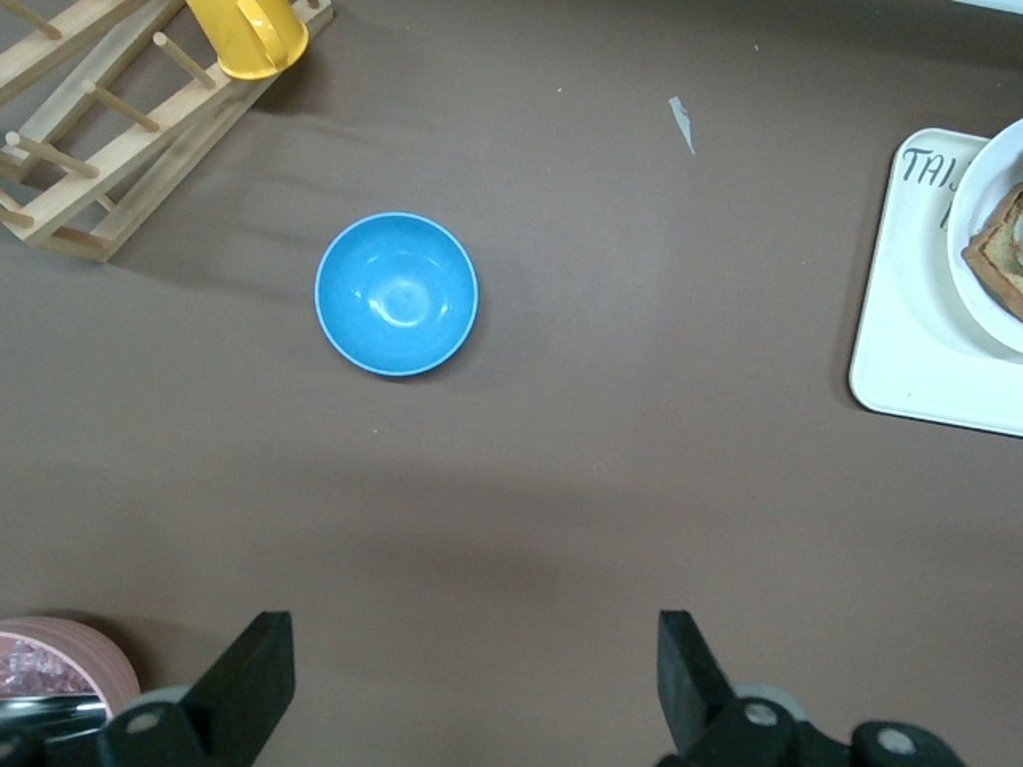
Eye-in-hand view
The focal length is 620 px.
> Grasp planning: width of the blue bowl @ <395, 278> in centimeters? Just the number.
13.6
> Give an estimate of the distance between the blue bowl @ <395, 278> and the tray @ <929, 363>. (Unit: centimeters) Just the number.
51.0
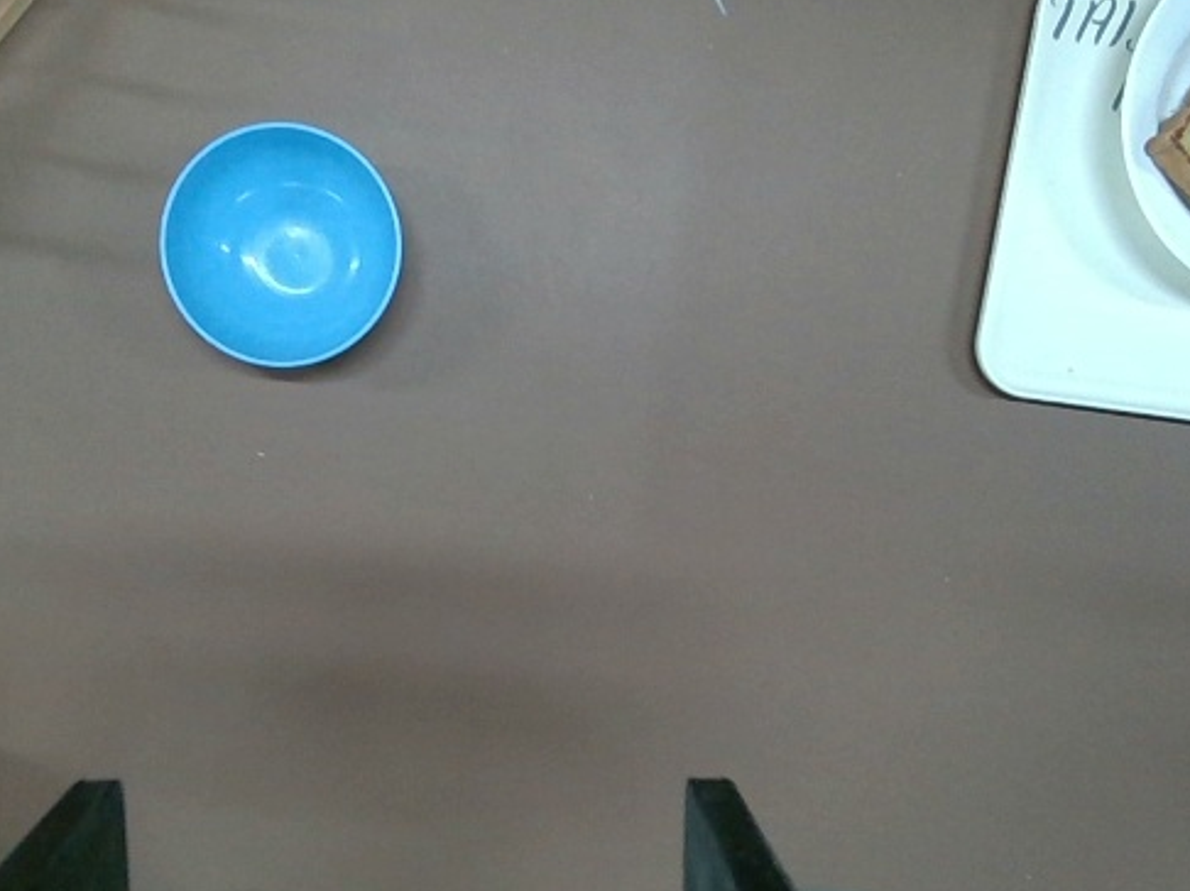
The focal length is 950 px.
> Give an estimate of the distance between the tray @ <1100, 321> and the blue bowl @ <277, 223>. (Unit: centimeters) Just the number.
51.2
